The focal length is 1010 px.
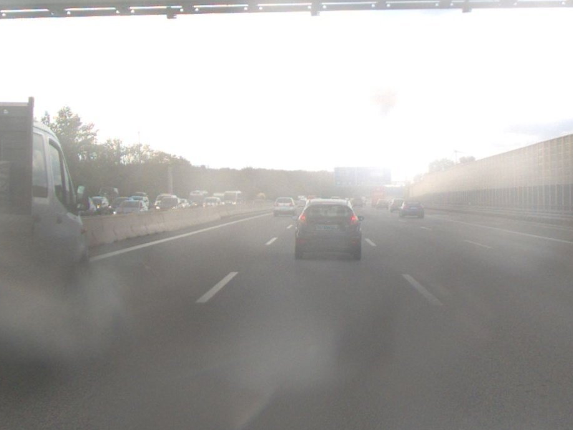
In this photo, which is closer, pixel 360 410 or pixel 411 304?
pixel 360 410

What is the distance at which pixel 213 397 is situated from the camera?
771 centimetres

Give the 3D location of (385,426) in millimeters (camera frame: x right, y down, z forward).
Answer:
(661, 1351, 6761)

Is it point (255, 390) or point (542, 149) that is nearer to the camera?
point (255, 390)

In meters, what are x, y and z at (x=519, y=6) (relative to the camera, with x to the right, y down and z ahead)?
(5.50, -4.68, 23.40)

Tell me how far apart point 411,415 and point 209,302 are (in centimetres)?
765

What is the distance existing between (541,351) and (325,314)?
3.64 metres

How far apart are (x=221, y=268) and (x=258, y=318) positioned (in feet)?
28.5

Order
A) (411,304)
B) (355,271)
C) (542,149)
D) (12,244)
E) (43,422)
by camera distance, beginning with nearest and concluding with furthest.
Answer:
(43,422) → (12,244) → (411,304) → (355,271) → (542,149)

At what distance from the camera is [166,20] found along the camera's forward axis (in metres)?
22.3

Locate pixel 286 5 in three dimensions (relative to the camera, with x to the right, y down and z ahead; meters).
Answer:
(0.00, -4.68, 23.58)

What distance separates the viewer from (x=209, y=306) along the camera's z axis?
1419 cm

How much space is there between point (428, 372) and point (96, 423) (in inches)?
123

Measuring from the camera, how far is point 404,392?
7.91 metres

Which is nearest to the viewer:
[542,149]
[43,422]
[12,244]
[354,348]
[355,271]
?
[43,422]

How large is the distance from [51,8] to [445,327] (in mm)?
13857

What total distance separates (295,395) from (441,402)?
114 centimetres

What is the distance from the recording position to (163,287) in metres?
17.1

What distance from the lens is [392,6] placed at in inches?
927

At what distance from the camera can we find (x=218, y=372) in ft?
28.8

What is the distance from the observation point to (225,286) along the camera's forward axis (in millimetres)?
17095

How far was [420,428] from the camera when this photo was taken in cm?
665

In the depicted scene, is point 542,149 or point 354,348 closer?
point 354,348
